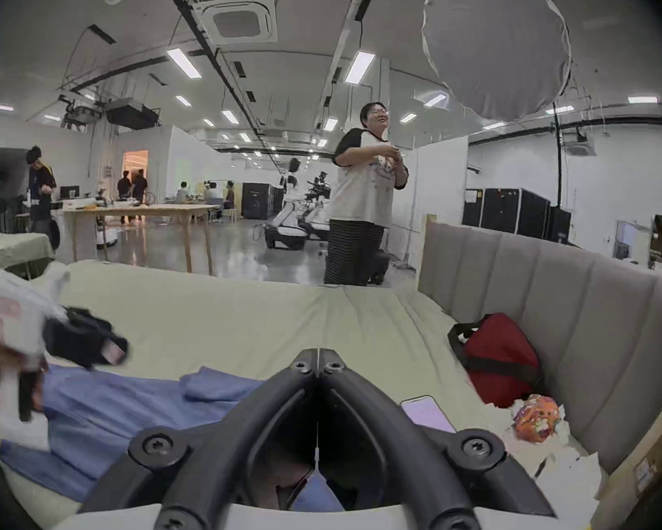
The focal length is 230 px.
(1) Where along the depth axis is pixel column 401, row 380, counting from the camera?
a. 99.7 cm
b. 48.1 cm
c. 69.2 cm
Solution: b
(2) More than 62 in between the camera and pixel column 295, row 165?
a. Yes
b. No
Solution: a
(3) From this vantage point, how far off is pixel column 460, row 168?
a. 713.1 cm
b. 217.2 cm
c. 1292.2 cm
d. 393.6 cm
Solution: b
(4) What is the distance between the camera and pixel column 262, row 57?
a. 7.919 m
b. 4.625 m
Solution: b
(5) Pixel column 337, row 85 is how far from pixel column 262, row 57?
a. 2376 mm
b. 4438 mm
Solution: a
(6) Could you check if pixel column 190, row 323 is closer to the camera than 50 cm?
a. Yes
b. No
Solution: b
